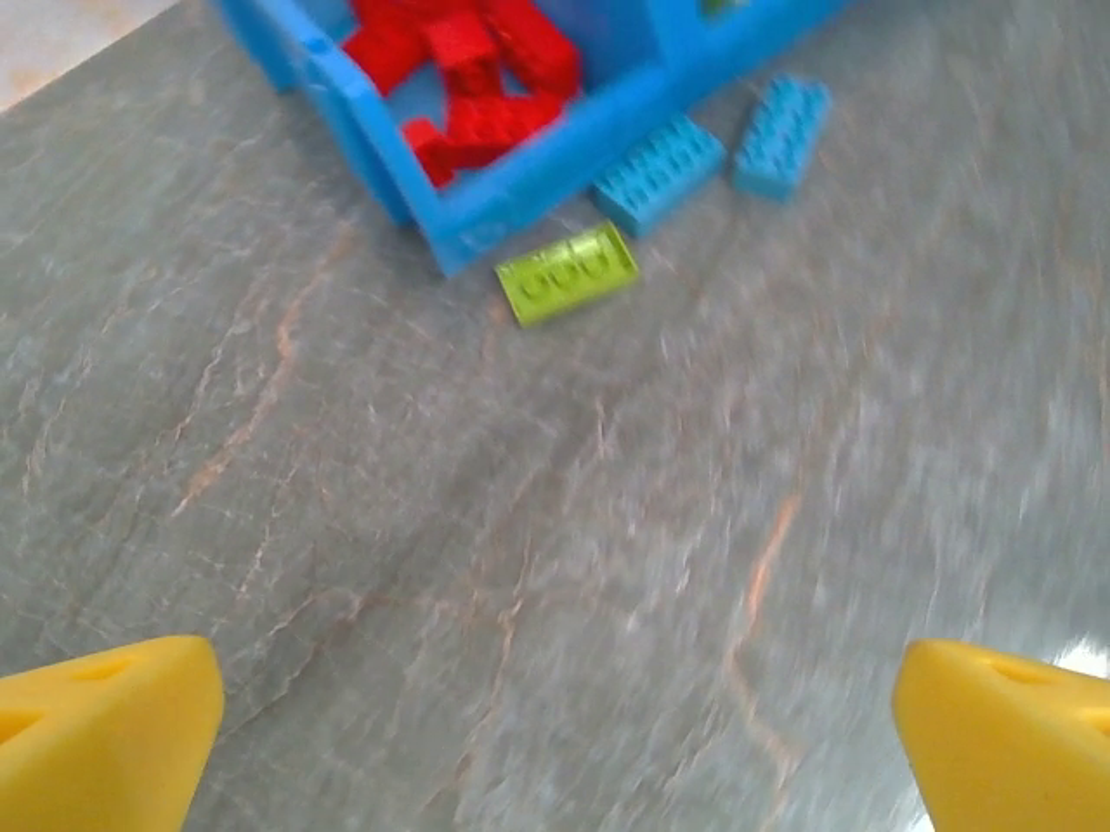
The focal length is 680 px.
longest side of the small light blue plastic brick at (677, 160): 0.07 m
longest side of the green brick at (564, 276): 0.06 m
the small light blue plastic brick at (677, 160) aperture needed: 0.04 m
